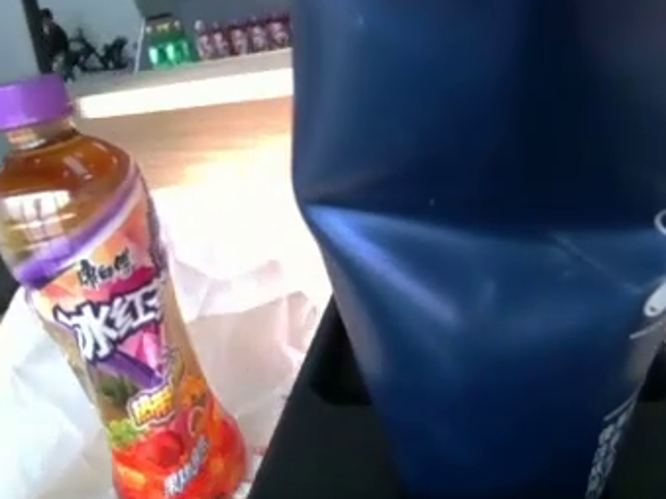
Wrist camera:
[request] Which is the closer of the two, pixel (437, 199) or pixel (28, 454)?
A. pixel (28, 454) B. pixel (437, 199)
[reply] B
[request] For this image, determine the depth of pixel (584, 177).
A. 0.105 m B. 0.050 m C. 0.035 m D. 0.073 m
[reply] B
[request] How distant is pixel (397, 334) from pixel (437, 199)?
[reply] 0.014 m
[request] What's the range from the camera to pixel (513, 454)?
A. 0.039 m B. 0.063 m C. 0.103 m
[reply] B
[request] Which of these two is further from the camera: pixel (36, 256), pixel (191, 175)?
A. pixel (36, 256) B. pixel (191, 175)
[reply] B
